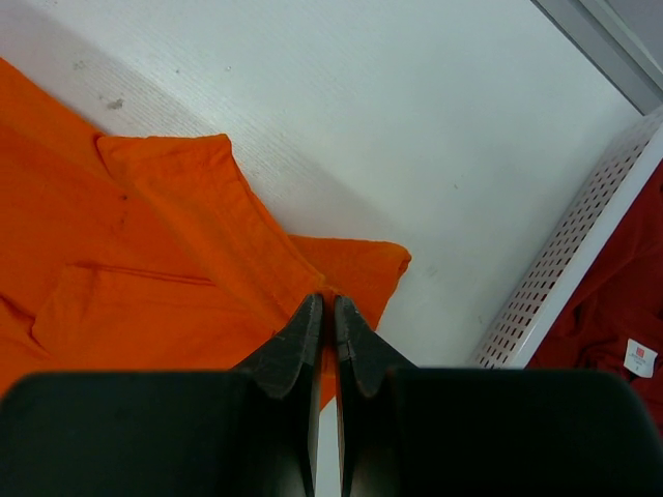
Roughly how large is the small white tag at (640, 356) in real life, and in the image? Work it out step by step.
Real size ≈ 2.4 cm
Endpoints: (633, 372), (645, 347)
Size in pixels = sqrt((645 - 633)^2 + (372 - 347)^2) = 28 px
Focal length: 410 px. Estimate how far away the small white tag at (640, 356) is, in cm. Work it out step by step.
Depth = focal length * real size / size in pixels = 410 * 2.4 / 28 = 35.1 cm
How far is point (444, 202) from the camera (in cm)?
35.4
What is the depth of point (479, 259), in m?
0.361
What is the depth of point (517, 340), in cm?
29.0
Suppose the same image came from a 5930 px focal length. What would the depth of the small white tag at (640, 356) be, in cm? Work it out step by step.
Depth = focal length * real size / size in pixels = 5930 * 2.4 / 28 = 508.3 cm
